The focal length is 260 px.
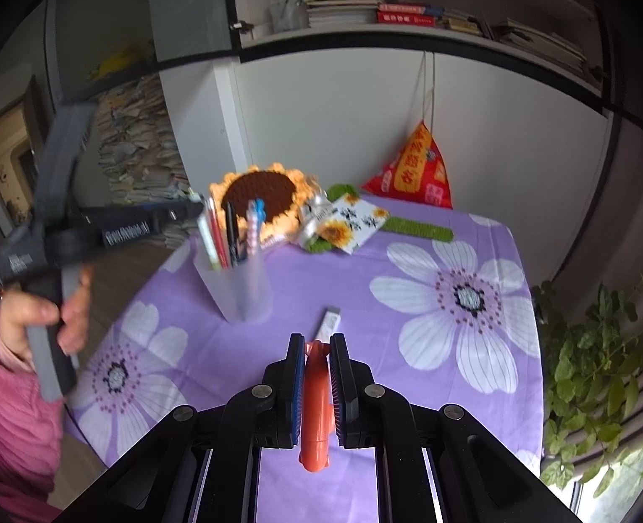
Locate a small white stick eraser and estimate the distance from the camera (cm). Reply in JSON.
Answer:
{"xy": [331, 321], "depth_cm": 28.2}

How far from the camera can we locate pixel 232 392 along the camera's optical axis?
231 mm

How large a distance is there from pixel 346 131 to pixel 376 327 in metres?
0.523

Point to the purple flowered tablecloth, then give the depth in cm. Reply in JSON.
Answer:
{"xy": [403, 344], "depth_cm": 26.3}

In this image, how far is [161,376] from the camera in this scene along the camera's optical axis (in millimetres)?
242

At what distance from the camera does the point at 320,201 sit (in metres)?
0.365

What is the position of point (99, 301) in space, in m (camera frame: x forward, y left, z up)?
(1.031, 1.233, -0.204)

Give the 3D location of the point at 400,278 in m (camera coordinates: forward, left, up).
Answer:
(0.334, -0.106, -0.022)

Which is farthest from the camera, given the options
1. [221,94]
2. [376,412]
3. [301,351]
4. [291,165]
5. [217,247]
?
[291,165]

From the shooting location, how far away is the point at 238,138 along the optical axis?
0.689 meters

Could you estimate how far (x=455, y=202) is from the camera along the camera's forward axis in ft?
2.065

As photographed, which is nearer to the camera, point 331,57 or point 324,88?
point 331,57

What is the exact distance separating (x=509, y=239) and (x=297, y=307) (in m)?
0.387

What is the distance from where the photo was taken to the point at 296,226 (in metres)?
0.407

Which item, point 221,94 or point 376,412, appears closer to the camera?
point 376,412

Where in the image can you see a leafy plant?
[592, 365]

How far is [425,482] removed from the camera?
37 mm

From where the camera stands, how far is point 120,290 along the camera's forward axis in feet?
3.550

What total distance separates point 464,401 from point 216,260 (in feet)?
1.004

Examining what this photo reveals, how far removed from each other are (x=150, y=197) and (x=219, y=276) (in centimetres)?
122.1
